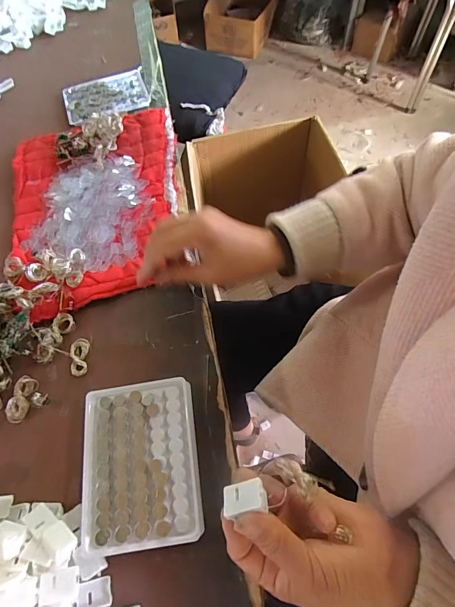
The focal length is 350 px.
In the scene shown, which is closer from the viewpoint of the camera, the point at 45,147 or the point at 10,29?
the point at 45,147

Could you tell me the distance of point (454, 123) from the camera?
5.058 feet

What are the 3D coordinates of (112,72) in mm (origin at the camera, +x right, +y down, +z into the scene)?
(-200, -401, 603)

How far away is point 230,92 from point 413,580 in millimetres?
1020

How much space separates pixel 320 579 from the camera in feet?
0.684

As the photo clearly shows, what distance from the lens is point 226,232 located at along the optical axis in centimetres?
32.5

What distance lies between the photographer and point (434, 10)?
1.481 metres

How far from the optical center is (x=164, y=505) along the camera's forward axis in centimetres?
28.6

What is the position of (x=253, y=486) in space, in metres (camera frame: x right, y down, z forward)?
(0.017, 0.119, 0.226)

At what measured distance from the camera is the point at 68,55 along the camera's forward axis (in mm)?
645

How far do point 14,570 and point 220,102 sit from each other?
38.02 inches

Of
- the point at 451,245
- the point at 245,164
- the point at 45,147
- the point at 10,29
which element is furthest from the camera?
the point at 245,164

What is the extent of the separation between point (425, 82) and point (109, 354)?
1.876 m

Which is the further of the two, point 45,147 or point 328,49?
point 328,49

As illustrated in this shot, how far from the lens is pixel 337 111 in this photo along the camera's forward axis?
1551mm

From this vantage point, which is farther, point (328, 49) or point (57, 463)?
point (328, 49)

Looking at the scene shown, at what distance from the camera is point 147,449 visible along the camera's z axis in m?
0.305

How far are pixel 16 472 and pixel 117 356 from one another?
0.451ft

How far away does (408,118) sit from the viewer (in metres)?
1.545

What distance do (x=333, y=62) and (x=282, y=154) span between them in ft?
4.085

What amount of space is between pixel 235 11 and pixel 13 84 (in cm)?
178.8

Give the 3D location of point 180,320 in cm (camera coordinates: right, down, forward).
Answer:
(-5.3, 1.8, 38.5)

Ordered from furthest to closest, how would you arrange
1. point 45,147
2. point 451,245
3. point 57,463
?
point 45,147 → point 57,463 → point 451,245
